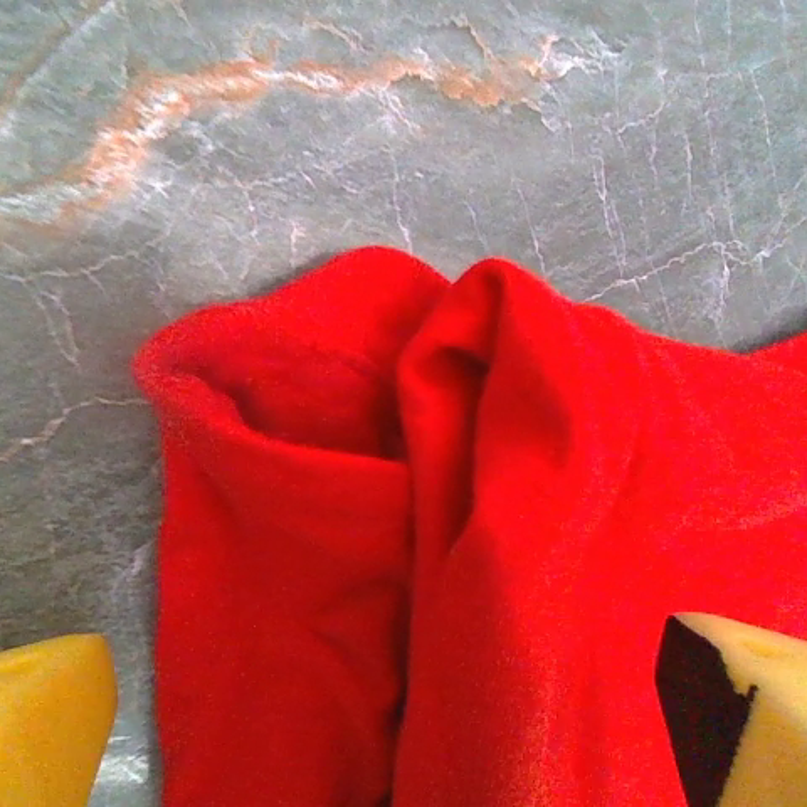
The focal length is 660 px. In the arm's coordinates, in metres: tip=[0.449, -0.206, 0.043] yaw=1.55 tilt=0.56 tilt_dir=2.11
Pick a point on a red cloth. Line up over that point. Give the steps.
Red cloth: pixel (453, 496)
Going straight down, the gripper lands at: (356, 622)
Offset right in the image ~ 0.014 m
Offset up in the image ~ 0.019 m
Image right, in the arm's axes = (cos(yaw), sin(yaw)) = (cos(1.55), sin(1.55)) = (0.021, 1.000)
Image up, in the arm's axes = (-sin(yaw), cos(yaw)) = (-1.000, 0.021)
Move = offset right * image right + offset up * image up = 0.014 * (0.021, 1.000) + 0.019 * (-1.000, 0.021) = (-0.019, 0.014) m
Target = tip + move = (0.449, -0.206) + (-0.019, 0.014) = (0.430, -0.192) m
Length of the move = sqrt((-0.019)**2 + 0.014**2) = 0.024 m
Lined up before the move (within 0.02 m)? 0.024 >= 0.02, so no
